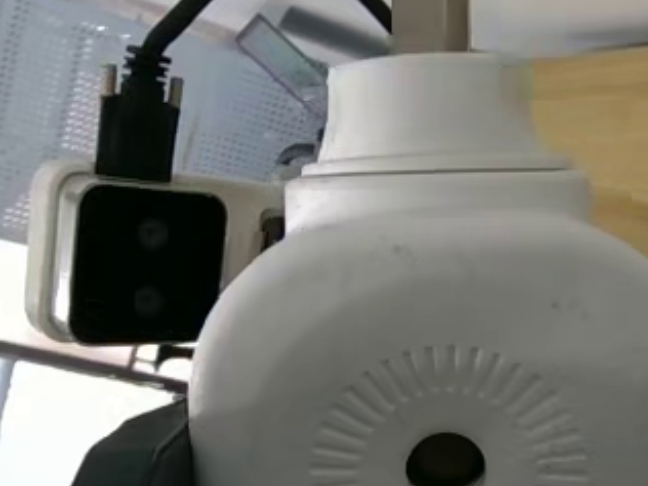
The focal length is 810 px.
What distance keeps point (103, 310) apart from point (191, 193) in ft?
0.13

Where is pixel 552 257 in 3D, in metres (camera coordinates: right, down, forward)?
(0.023, 0.002, 0.081)

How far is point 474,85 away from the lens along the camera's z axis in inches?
3.56

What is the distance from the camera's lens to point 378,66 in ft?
0.31

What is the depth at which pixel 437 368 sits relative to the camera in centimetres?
8.1

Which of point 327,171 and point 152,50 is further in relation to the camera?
point 152,50

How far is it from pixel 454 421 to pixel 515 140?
3.3 centimetres

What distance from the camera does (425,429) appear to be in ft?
0.27

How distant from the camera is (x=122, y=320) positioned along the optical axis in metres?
0.21

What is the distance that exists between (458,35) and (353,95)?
18mm

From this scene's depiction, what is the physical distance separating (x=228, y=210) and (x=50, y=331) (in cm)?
5.6

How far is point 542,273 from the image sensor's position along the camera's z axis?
8.1cm

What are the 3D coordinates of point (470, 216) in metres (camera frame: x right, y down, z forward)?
(0.015, -0.003, 0.084)

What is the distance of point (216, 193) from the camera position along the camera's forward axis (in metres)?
0.22

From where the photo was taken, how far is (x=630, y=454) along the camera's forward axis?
81 millimetres

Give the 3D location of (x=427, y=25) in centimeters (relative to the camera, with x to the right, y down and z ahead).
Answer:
(1.3, -2.7, 10.3)

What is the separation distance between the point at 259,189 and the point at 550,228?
0.15 meters

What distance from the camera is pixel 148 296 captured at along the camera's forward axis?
20.9 centimetres
